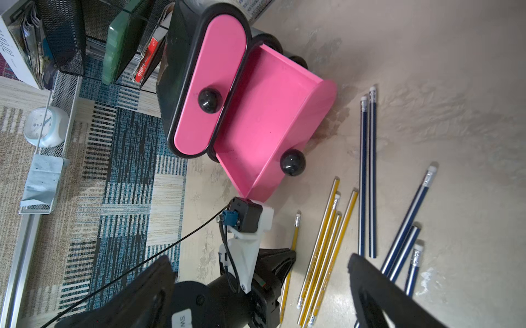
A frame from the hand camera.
In gripper-forward terms, how far away is the drawer at <321, 113> from the tips, in cm? Answer: 15.7 centimeters
Move the jaws to point at the drawer at <321, 113>: how far each way, in cm? Answer: 7.1 centimeters right, 3.9 centimeters up
